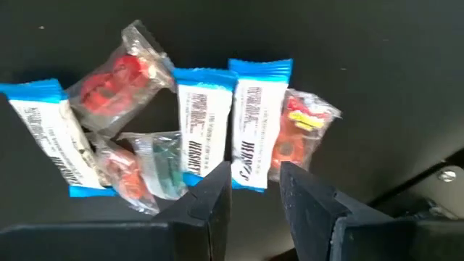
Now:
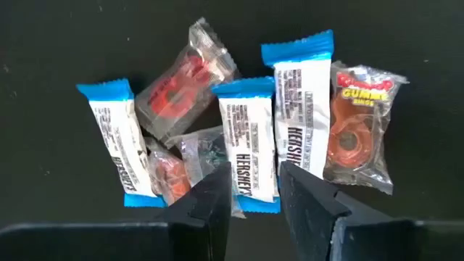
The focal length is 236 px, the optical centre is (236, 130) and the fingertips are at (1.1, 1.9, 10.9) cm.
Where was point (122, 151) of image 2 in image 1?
[61, 152]
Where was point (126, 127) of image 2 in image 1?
[62, 129]
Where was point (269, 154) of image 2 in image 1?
[221, 143]
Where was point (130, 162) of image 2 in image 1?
[71, 161]
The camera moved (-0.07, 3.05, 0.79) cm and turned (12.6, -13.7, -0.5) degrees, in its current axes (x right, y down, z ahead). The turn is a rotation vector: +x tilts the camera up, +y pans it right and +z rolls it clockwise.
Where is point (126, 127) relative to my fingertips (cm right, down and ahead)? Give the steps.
Same point in image 1: (62, 129)
Lens distortion: small
Corrected for the turn = (62, 129) rotated by (-12.6, 13.7, 0.5) degrees = (135, 177)
Disparity in y = 177 - 127 = 50 px
Pixels from centre = 177 - 130 = 47 px
Depth = (focal length · move down - pixels from centre · move ahead) / disparity = (236 · 3.05 - 47 · 0.79) / 50 = (719.8 - 37.13) / 50 = 682.67 / 50 = 13.7 cm
Right of the camera = (x - centre x) · depth / focal length = (126 - 236) · 13.7 / 236 = -6.4 cm
Down from the camera = (y - centre y) · depth / focal length = (127 - 130) · 13.7 / 236 = -0.2 cm
From the fingertips = (right, down, depth) - fingertips = (-6.4, -0.2, 13.7) - (1.1, 1.9, 10.9) = (-7.5, -2.1, 2.8) cm
Would closing now pinch that exact spot? no
